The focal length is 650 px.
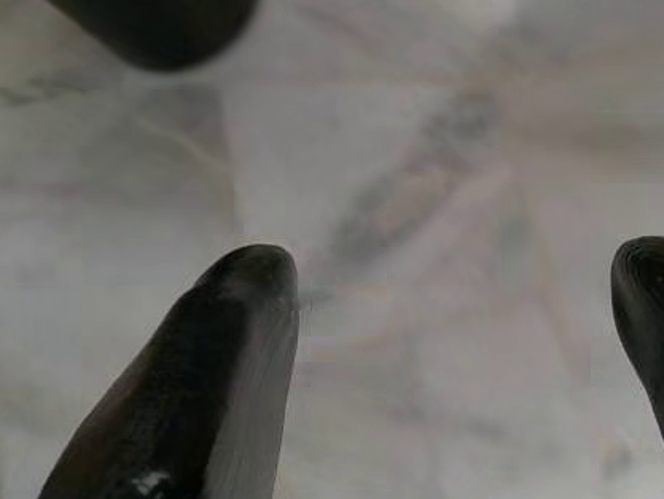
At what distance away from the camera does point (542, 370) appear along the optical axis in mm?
620

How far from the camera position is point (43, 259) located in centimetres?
85.3

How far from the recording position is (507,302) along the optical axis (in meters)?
0.647

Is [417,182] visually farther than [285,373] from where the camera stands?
Yes

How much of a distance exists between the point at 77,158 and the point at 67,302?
0.184 m

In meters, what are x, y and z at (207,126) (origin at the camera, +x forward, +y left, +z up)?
(0.833, 0.154, 0.154)

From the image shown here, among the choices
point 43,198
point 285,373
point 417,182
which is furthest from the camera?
point 43,198

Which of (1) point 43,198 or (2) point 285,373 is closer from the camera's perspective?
(2) point 285,373

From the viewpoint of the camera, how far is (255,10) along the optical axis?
33.23 inches

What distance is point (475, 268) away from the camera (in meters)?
0.667

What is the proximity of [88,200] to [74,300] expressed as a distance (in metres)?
0.127

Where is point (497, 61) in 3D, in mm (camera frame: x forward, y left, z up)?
(755, -195, 222)

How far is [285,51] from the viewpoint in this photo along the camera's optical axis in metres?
0.823

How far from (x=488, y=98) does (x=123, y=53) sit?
45.9cm

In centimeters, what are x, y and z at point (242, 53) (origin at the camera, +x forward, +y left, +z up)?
(83.9, 11.2, 24.9)

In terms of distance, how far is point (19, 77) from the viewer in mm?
905

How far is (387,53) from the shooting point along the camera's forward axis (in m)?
0.784

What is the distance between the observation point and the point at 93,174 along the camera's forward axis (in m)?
0.856

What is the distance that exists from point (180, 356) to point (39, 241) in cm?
86.9

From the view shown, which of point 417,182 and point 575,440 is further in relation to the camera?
point 417,182

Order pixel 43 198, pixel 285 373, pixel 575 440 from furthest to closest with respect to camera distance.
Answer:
pixel 43 198
pixel 575 440
pixel 285 373

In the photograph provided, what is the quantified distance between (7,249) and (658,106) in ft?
2.699

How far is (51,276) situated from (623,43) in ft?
2.493
